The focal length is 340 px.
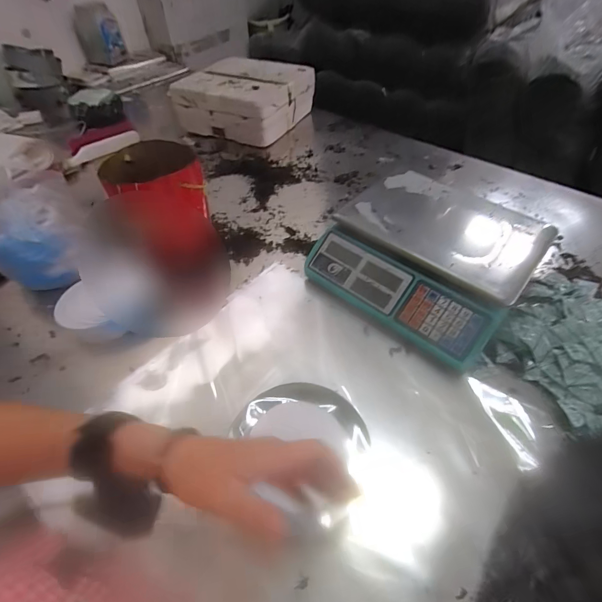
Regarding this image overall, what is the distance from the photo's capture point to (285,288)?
64.0cm

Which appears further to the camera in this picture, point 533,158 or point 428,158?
point 533,158

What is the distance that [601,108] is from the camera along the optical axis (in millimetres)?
1151

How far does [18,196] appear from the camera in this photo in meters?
0.558

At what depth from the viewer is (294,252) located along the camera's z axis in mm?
713

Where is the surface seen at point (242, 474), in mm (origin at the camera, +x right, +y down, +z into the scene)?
(-40, 120, 237)

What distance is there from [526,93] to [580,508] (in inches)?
52.47

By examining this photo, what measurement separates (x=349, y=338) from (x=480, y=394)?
0.209 metres

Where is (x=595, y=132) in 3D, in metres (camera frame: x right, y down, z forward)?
(1.034, -0.591, 1.205)

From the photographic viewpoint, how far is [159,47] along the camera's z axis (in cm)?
132.0

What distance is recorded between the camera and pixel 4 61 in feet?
3.532

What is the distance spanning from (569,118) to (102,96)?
1584mm

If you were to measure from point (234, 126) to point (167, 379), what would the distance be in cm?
71.7

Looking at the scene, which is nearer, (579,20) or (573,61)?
(573,61)

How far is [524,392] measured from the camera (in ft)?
1.706

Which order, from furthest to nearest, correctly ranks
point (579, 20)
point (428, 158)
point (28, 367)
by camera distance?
point (579, 20), point (428, 158), point (28, 367)

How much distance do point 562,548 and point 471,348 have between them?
30.8cm

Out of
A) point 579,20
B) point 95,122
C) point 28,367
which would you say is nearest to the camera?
point 28,367

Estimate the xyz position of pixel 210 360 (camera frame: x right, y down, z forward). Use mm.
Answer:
(-151, 99, 576)

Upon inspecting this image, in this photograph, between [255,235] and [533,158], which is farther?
[533,158]

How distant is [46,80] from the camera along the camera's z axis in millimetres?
1121

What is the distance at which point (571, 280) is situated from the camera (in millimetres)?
643

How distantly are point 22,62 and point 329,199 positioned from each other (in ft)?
3.655
